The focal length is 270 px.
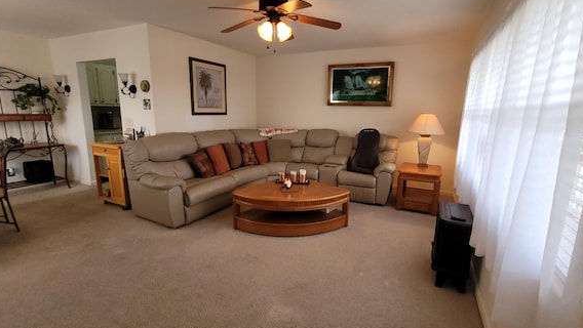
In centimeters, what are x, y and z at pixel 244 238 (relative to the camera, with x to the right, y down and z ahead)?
(-49, 79, 293)

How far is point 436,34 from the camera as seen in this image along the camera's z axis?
12.0 feet

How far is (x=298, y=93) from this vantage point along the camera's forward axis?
5368 millimetres

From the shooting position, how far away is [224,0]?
2.73 meters

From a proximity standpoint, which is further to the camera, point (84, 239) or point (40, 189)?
point (40, 189)

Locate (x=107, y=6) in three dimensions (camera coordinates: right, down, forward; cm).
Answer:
(-199, -171, 301)

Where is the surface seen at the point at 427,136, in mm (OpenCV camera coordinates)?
(2015, -404, 3864)

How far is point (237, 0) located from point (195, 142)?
208 cm

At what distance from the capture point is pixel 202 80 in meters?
4.51

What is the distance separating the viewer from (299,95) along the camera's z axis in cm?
537

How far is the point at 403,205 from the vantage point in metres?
3.74

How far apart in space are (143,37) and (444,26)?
3.94 meters

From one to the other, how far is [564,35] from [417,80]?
12.2 ft

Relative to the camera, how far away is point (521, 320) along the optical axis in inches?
41.6

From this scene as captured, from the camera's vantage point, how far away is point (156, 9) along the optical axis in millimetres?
3069

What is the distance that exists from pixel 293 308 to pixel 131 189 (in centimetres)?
256

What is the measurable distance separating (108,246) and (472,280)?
3335 millimetres

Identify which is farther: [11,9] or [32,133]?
[32,133]

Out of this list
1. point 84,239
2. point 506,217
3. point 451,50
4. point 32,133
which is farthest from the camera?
point 32,133

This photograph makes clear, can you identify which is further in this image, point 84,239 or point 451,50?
point 451,50

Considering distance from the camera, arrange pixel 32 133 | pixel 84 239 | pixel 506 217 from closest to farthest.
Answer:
pixel 506 217
pixel 84 239
pixel 32 133

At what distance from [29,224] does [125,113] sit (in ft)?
5.79

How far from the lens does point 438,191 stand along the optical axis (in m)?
3.51
